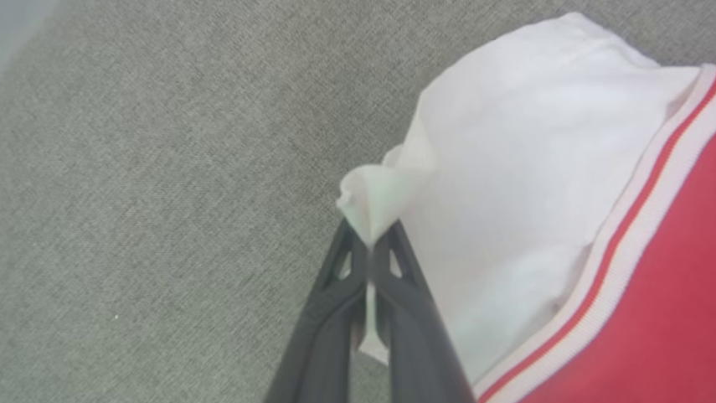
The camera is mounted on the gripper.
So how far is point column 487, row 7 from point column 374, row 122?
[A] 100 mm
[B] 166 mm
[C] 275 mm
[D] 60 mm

D

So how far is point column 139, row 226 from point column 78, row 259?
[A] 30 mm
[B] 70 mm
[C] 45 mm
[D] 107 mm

A

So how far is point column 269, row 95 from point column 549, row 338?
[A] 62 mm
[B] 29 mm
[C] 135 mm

C

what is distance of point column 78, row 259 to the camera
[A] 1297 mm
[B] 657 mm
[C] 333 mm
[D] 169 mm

D

